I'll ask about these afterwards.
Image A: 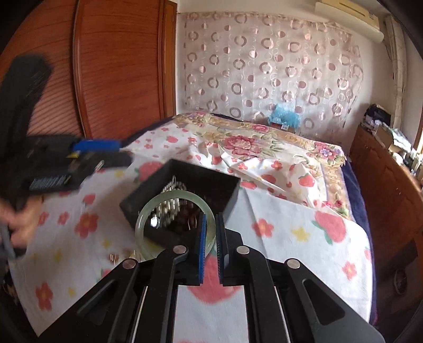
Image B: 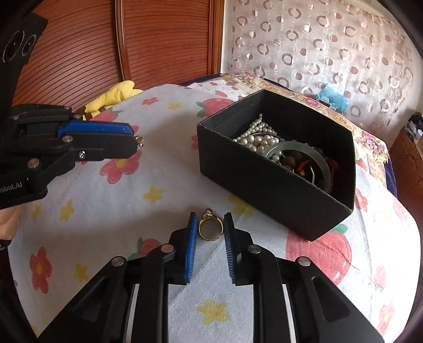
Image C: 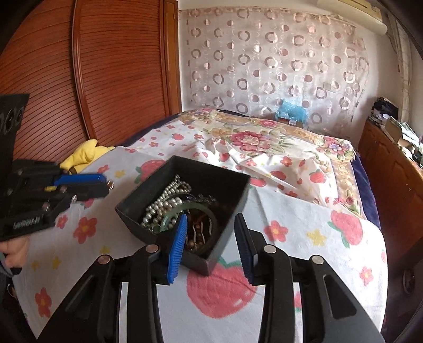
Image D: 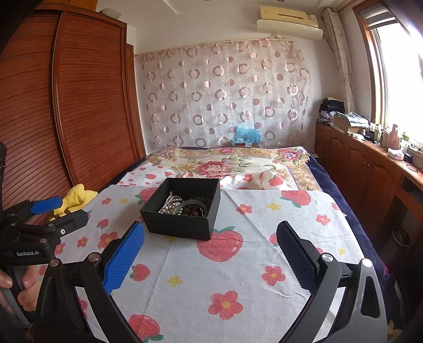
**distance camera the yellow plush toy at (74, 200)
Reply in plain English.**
Somewhere near 51.1 centimeters.

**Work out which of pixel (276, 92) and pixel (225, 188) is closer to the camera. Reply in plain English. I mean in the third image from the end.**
Pixel (225, 188) is the nearer one.

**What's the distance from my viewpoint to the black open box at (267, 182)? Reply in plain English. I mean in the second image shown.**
Roughly 10.8 centimeters from the viewpoint.

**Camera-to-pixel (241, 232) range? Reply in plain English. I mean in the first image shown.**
It's 22.9 centimeters away.

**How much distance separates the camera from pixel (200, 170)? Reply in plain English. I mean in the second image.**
16.6 centimeters.

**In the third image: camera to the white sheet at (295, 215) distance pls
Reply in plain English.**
About 22.2 centimeters.

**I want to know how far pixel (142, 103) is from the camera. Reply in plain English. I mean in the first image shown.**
103.4 centimeters.

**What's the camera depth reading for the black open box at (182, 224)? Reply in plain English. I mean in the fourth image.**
The camera is 26.3 centimeters from the black open box at (182, 224).

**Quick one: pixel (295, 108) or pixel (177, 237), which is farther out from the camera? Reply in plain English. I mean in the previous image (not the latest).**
Pixel (295, 108) is the farther one.

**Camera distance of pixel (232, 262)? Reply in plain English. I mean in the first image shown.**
Around 7.7 centimeters.

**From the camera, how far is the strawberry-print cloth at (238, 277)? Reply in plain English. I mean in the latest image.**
Approximately 20.2 centimeters.

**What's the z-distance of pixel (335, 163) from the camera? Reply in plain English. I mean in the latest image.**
Maybe 139.8 centimeters.

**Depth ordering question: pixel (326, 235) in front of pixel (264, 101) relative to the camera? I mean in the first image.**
Yes

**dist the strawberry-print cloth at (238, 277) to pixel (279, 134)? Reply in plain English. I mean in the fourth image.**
Looks like 208.5 centimeters.

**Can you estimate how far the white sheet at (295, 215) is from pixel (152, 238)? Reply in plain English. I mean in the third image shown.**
Around 20.4 centimeters, point to point.

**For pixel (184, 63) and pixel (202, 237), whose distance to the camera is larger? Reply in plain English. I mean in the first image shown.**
Looks like pixel (184, 63).

